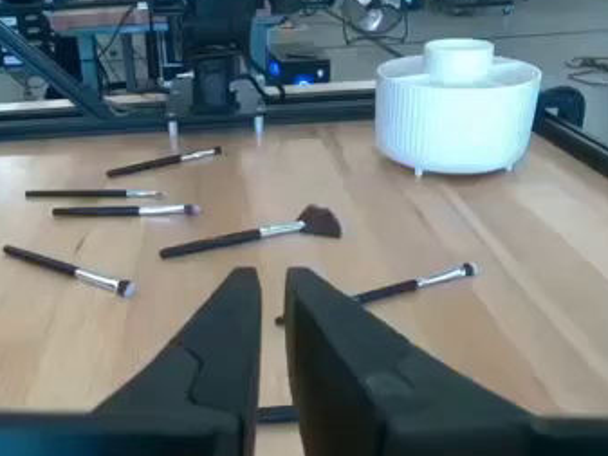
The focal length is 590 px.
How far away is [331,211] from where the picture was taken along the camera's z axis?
52.3 cm

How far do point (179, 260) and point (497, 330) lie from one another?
0.744 ft

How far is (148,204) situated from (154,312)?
0.174m

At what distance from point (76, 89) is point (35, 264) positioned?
0.332 m

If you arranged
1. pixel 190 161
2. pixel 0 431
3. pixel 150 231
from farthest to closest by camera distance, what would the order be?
pixel 190 161, pixel 150 231, pixel 0 431

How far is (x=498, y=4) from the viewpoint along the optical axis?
4823 millimetres

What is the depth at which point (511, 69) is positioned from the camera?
60.8cm

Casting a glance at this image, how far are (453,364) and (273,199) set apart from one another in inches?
9.73

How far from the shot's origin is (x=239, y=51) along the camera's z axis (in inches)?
27.34

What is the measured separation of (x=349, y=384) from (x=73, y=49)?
7.042 feet

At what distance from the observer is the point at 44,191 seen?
55.7 centimetres

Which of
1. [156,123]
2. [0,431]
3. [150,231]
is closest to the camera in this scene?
[0,431]

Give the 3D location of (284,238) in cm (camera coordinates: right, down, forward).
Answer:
(-1.8, 0.9, 48.3)

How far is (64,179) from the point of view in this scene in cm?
58.9

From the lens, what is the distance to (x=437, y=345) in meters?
0.370

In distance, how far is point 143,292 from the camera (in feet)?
1.352

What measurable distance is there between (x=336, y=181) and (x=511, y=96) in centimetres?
17.1

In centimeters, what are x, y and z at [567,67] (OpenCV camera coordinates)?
(166.6, -103.4, 402.8)

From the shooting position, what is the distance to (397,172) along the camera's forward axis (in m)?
0.606

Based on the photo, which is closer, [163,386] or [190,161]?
[163,386]

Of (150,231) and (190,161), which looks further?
(190,161)

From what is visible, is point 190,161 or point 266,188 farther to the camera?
point 190,161

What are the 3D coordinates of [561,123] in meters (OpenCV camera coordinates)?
(0.279, -0.116, 0.691)
